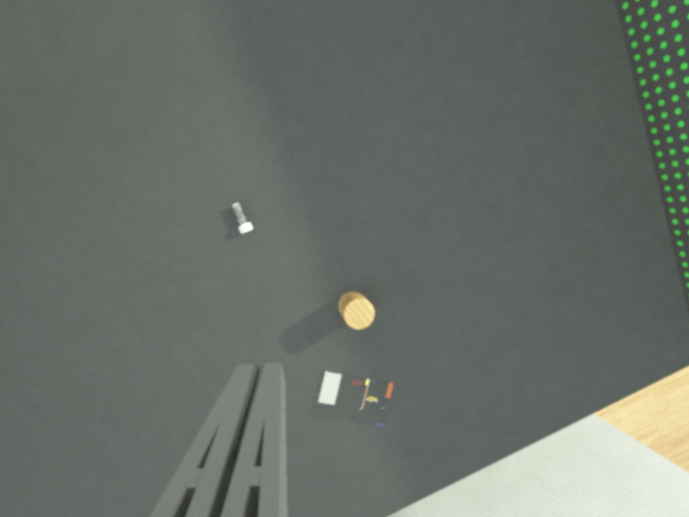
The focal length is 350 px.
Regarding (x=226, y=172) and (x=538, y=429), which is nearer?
(x=226, y=172)

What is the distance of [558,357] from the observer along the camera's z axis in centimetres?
44.9

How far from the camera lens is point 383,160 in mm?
387

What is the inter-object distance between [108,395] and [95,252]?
14.8cm

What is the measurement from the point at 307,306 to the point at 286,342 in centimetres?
4.7

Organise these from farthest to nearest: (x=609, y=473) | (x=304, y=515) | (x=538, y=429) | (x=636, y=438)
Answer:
(x=636, y=438), (x=609, y=473), (x=538, y=429), (x=304, y=515)

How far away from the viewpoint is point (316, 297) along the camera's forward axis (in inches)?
15.36

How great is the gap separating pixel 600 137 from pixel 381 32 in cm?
28.9

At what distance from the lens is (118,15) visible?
1.087 ft

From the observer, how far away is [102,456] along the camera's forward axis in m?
0.370

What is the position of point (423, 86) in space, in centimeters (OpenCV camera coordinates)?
(8.6, -18.8, 38.6)

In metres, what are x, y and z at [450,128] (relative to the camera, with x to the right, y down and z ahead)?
(0.118, -0.145, 0.395)

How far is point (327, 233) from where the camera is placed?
15.16 inches

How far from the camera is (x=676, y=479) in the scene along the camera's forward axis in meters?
0.590

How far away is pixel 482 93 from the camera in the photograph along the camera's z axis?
1.303 ft

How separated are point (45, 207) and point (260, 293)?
0.219 meters

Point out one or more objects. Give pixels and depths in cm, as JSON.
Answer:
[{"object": "bolt", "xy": [240, 216], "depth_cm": 36.0}, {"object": "cylinder", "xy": [356, 310], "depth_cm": 35.7}]

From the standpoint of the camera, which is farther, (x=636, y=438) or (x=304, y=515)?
(x=636, y=438)
